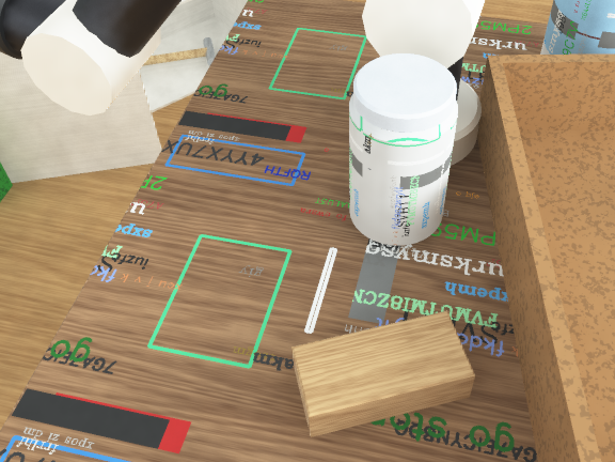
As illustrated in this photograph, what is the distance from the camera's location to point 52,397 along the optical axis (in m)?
0.461

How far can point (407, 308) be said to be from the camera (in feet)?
1.607

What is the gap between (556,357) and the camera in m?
0.375

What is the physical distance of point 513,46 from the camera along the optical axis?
68.3 centimetres

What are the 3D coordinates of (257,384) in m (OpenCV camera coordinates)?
(-0.032, 0.101, 0.458)

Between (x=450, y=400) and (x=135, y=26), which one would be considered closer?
(x=450, y=400)

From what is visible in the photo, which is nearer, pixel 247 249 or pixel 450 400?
pixel 450 400

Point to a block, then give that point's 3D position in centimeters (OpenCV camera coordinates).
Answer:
(381, 372), at (4.6, 8.7, 42.4)

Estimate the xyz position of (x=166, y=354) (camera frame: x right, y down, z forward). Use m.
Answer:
(-0.096, 0.084, 0.476)

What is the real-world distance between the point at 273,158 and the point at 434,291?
187 mm

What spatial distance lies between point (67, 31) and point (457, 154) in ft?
1.054

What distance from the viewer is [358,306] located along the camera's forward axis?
1.618ft

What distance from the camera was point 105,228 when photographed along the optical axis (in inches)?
67.14

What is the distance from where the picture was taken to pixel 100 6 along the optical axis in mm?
532

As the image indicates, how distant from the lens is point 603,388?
43.8 cm

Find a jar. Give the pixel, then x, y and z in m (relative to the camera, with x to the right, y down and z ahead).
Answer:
[400,147], at (0.060, -0.054, 0.443)

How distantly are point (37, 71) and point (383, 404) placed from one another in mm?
386

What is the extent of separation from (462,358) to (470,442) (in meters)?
0.051

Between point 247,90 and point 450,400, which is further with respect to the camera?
point 247,90
